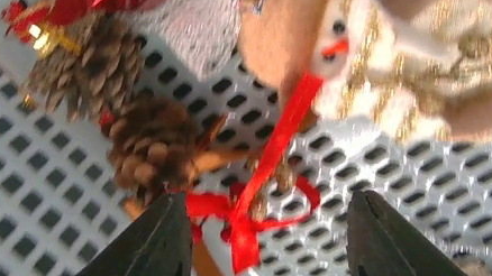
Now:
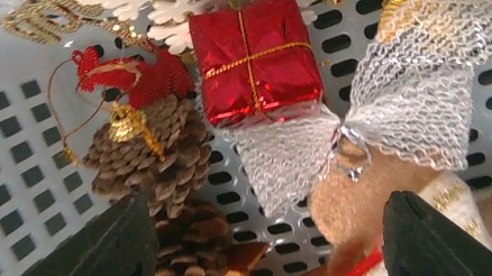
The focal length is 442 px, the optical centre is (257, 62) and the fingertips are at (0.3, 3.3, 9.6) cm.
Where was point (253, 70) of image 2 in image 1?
out of view
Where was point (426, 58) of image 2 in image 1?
out of view
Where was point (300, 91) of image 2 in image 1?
out of view
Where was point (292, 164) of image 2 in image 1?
[205, 24]
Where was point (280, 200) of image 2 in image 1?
[204, 57]
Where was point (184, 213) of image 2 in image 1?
[138, 109]
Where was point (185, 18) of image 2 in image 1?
out of view
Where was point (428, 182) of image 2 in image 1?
out of view
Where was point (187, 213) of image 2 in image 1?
[140, 109]
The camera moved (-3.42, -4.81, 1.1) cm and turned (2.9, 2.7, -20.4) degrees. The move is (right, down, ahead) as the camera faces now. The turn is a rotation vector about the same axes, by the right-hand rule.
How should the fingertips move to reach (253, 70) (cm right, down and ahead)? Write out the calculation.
In image 1: out of view, so can't triangulate
Estimated depth: about 12.5 cm
Right of the camera = (x - centre x) * depth / focal length = (253 - 257) * 12.5 / 442 = -0.1 cm
Down from the camera = (y - centre y) * depth / focal length = (70 - 62) * 12.5 / 442 = 0.2 cm
From the fingertips = (right, down, depth) - fingertips = (-0.1, 0.2, 12.5) - (0.3, 3.3, 9.6) = (-0.4, -3.1, 2.9) cm
Is that point where the fingertips would close? no
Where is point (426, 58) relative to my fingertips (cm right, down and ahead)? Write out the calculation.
In image 1: out of view, so can't triangulate
Estimated depth: about 13.9 cm
Right of the camera = (x - centre x) * depth / focal length = (426 - 257) * 13.9 / 442 = 5.3 cm
Down from the camera = (y - centre y) * depth / focal length = (58 - 62) * 13.9 / 442 = -0.1 cm
From the fingertips = (right, down, depth) - fingertips = (5.3, -0.1, 13.9) - (0.3, 3.3, 9.6) = (5.0, -3.4, 4.3) cm
Is that point where the fingertips would close? no
